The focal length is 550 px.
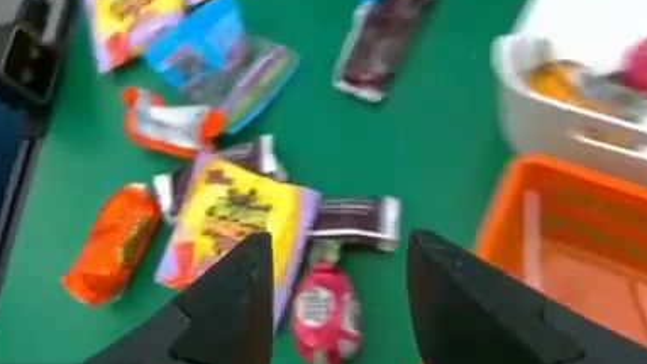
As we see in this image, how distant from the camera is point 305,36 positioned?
35.8 cm

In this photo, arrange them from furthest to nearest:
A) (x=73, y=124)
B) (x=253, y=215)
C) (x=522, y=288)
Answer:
(x=73, y=124) > (x=253, y=215) > (x=522, y=288)

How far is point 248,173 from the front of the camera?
310mm

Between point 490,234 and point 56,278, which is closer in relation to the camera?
point 490,234

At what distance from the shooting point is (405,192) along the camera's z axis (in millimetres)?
306

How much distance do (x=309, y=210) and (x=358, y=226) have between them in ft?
0.088

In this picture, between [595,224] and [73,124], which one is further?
[73,124]

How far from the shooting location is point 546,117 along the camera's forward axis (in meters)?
0.235

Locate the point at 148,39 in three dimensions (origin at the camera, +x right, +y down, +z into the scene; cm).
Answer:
(-12.1, -9.8, 36.9)

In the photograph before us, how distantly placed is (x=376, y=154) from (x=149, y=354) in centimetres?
26.3

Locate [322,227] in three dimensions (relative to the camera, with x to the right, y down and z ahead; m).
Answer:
(-0.001, 0.024, 0.292)

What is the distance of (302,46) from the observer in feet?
1.168

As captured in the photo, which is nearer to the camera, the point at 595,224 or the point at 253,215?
the point at 595,224

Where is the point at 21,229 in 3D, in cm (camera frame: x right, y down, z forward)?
(-20.3, 3.2, 35.4)

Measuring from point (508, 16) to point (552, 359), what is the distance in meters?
0.305

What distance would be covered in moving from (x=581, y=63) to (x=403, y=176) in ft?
0.366

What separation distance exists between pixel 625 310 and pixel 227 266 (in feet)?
0.766

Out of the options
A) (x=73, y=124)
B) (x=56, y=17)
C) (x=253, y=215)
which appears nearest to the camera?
(x=253, y=215)

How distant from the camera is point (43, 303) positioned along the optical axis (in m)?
0.330

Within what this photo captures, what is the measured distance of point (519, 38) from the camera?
0.248 meters

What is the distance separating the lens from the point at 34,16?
1.244 ft

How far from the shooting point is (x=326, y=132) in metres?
0.329

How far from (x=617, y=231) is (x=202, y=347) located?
0.233 metres
